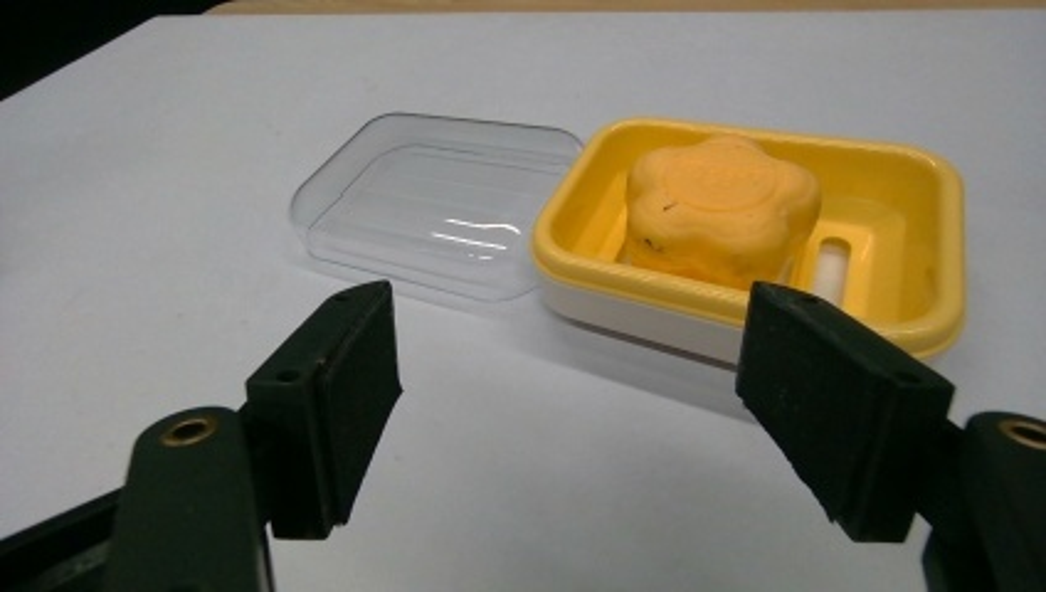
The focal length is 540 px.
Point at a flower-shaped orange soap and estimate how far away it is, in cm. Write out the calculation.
Location: (719, 205)
Opposite edges: (627, 187), (812, 230)
Size in pixels = √((812 - 627)² + (230 - 187)²) = 190 px
Physical size ≈ 6.2 cm
Depth = focal length · physical size / size in pixels = 540 · 6.2 / 190 = 17.6 cm
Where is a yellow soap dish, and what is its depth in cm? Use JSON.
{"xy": [918, 233], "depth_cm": 17.9}
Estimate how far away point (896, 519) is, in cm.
7.0
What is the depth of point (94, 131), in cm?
39.9
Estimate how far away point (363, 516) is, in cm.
16.7
